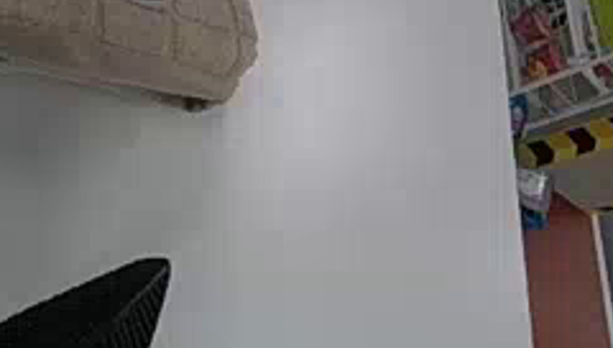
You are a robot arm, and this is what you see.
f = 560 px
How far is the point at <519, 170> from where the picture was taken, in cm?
Estimated at 223.8 cm.
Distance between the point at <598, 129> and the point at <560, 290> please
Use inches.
Approximately 34.2 in.
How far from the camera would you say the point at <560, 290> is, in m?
I'd estimate 2.600 m.
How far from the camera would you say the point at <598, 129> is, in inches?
Close to 85.2 in.
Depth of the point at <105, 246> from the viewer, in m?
The point at <105, 246> sits about 0.254 m away.
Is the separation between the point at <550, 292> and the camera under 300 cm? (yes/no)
yes
